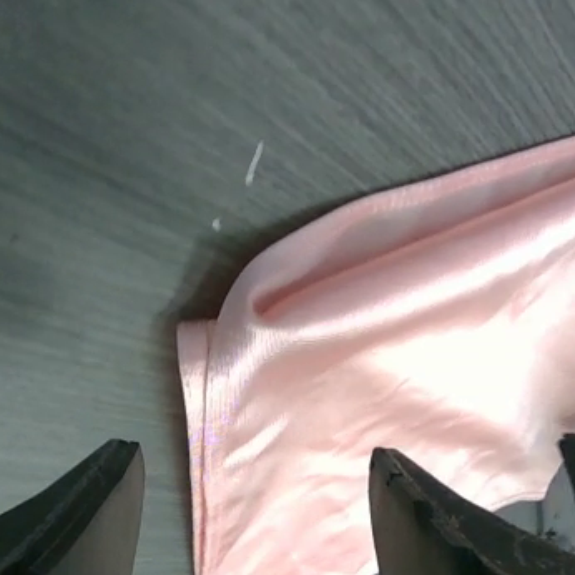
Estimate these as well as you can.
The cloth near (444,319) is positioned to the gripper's right.
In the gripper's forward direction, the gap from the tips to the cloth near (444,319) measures eighty-seven millimetres.
